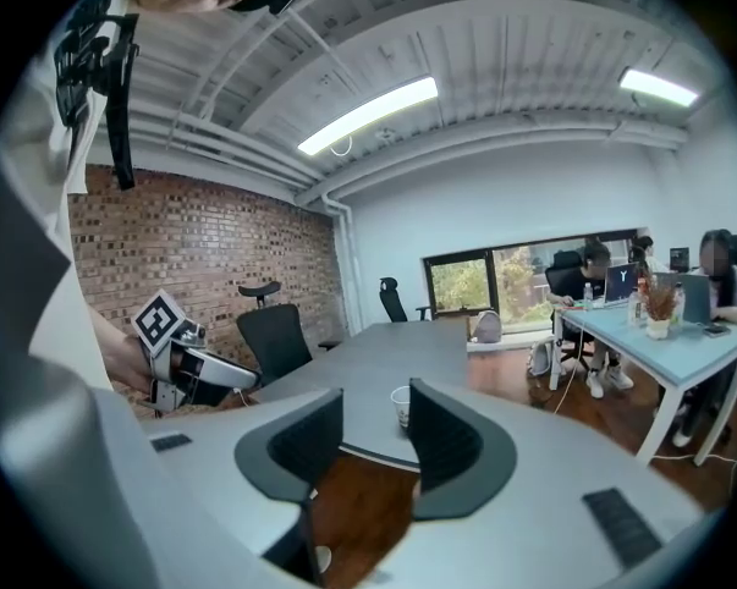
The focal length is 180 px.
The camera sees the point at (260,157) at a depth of 1.50 m.
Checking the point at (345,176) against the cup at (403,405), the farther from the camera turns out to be the point at (345,176).
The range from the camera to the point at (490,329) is 2.13 m.
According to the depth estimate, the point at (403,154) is 1.68 m from the camera.
